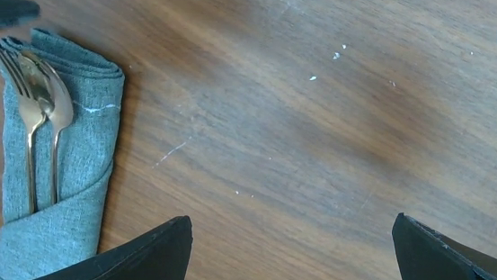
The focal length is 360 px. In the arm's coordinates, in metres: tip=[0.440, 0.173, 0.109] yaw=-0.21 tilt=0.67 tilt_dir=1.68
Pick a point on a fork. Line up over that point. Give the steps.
Fork: pixel (32, 115)
Where the gripper would land: (327, 172)
Gap right in the picture ≈ -0.219 m
Gap up in the picture ≈ 0.037 m
Picture right, in the arm's axes = (cos(yaw), sin(yaw)) = (cos(-0.21), sin(-0.21)) = (0.978, -0.208)
Picture up, in the arm's axes = (-sin(yaw), cos(yaw)) = (0.208, 0.978)
Move = gap right * picture right + gap up * picture up = -0.219 * (0.978, -0.208) + 0.037 * (0.208, 0.978) = (-0.206, 0.082) m
Goal = tip + move = (0.440, 0.173) + (-0.206, 0.082) = (0.234, 0.255) m
Length of the move = sqrt((-0.206)^2 + 0.082^2) = 0.222 m
Lined up to begin with (within 0.02 m)? 0.222 >= 0.02, so no
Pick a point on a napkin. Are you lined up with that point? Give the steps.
Napkin: pixel (42, 241)
Where the gripper would land: (327, 172)
Gap right in the picture ≈ -0.236 m
Gap up in the picture ≈ -0.067 m
Picture right, in the arm's axes = (cos(yaw), sin(yaw)) = (cos(-0.21), sin(-0.21)) = (0.978, -0.208)
Picture up, in the arm's axes = (-sin(yaw), cos(yaw)) = (0.208, 0.978)
Move = gap right * picture right + gap up * picture up = -0.236 * (0.978, -0.208) + (-0.067) * (0.208, 0.978) = (-0.245, -0.016) m
Goal = tip + move = (0.440, 0.173) + (-0.245, -0.016) = (0.195, 0.157) m
Length of the move = sqrt((-0.245)^2 + (-0.016)^2) = 0.246 m
Lined up (within 0.02 m)? 0.246 >= 0.02, so no
